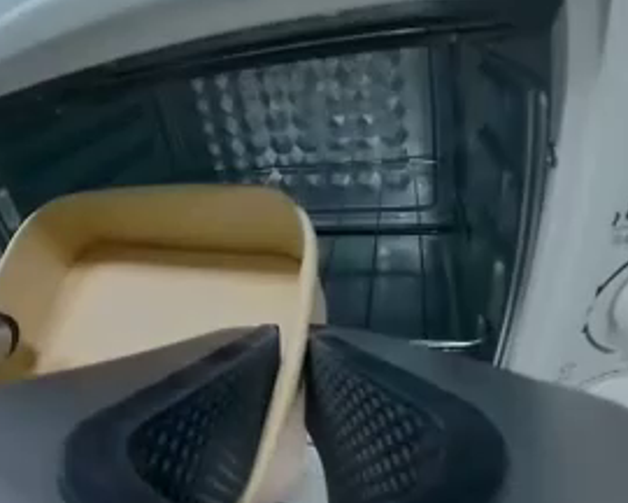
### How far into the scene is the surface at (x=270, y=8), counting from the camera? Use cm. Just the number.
6.8

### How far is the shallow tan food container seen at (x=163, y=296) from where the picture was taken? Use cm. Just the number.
16.2

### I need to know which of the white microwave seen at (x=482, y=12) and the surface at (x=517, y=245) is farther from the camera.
surface at (x=517, y=245)

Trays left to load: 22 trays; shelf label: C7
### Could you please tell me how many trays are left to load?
There are 22 trays left to load.

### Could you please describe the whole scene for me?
A dark two-fingered gripper with textured pads is holding the rim of a pale yellow, rounded-corner container. Behind it is the open, dark interior of a white oven-like appliance, with a dimpled, shiny surface at the back. Part of a control panel with a dial is visible on the right.

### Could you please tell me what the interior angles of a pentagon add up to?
The interior angles of a pentagon add up to 540 degrees.

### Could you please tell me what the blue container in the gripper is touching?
The container is pale yellow, not blue; the gripper's fingers touch it.

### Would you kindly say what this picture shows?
It shows a gripper holding a pale yellow container in front of an open white appliance that looks like a small oven.

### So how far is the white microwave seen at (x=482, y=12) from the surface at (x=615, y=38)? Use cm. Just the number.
3.4

